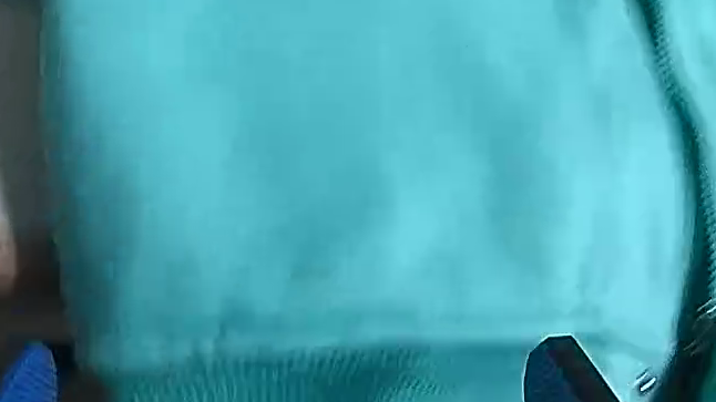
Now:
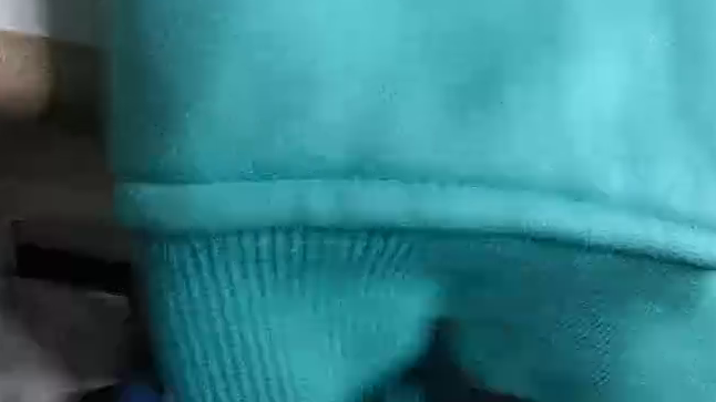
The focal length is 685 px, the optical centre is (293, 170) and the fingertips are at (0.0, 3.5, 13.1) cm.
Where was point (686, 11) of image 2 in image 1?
[547, 109]
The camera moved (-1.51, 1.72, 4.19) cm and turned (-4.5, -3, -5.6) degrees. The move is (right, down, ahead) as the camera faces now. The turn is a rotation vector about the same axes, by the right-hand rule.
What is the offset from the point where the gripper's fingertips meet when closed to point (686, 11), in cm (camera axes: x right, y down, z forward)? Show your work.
Same point in image 1: (547, 109)
Lens distortion: too large to triangulate
Depth ≈ 14.0 cm
Right of the camera ≈ 9.3 cm
Down from the camera ≈ -3.8 cm
From the fingertips = (right, down, depth) - fingertips = (9.3, -3.8, 14.0) - (0.0, 3.5, 13.1) = (9.3, -7.3, 0.9) cm
Between the fingers? no
